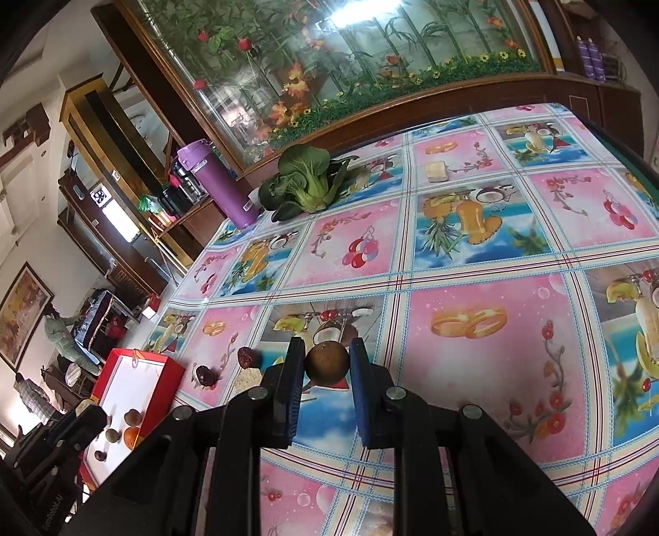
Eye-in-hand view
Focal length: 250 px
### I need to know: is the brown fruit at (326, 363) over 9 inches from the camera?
no

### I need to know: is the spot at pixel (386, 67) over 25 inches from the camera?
yes

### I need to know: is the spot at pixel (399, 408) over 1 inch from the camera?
yes

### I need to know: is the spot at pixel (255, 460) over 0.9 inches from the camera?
yes

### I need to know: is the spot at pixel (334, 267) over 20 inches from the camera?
no

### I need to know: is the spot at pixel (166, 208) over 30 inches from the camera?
yes

